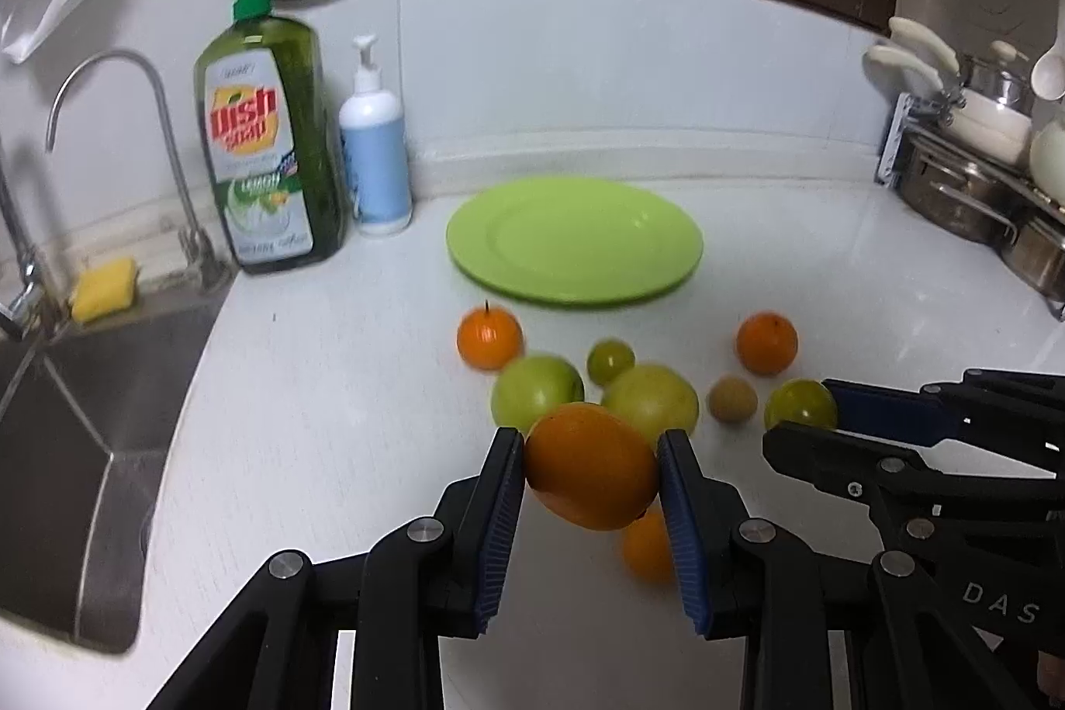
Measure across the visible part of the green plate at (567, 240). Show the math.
Real size ≈ 21.9 cm
Edge pixels: (446, 235), (702, 246)
Apparent size = √((702 − 446)² + (246 − 235)²) = 256 px
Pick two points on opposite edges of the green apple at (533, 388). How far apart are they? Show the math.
Real size ≈ 4.6 cm
Edge pixels: (492, 413), (572, 366)
Apparent size = √((572 − 492)² + (413 − 366)²) = 93 px
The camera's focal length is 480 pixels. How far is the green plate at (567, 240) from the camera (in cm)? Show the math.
Depth = focal length × real size ÷ apparent size = 480 × 21.9 ÷ 256 = 41.1 cm
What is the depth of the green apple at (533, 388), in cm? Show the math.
Depth = focal length × real size ÷ apparent size = 480 × 4.6 ÷ 93 = 23.7 cm
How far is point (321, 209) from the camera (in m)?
0.358
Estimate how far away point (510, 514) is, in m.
0.098
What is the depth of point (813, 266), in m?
0.430
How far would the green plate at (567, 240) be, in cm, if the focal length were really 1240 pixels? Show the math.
Depth = focal length × real size ÷ apparent size = 1240 × 21.9 ÷ 256 = 106.1 cm
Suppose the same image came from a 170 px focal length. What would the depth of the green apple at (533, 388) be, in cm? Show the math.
Depth = focal length × real size ÷ apparent size = 170 × 4.6 ÷ 93 = 8.4 cm
